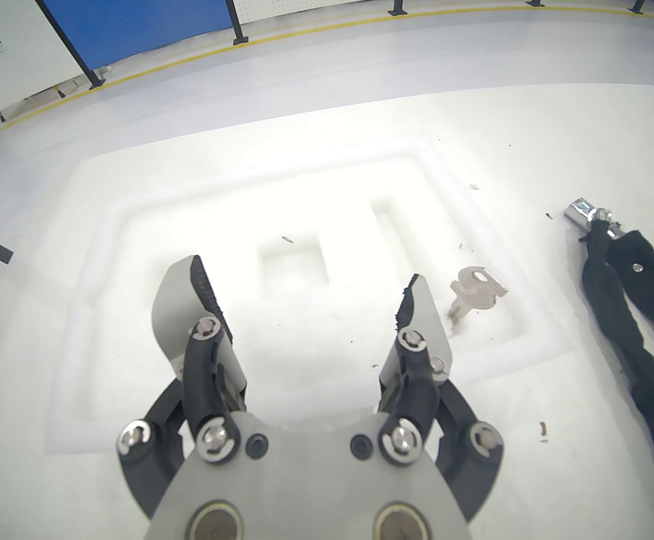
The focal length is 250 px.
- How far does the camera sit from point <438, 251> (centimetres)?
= 20.5
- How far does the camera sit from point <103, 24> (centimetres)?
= 57.7
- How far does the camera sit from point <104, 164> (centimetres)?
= 30.9
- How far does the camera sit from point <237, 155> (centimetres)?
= 29.0
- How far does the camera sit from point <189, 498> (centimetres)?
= 4.9
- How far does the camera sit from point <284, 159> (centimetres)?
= 27.8
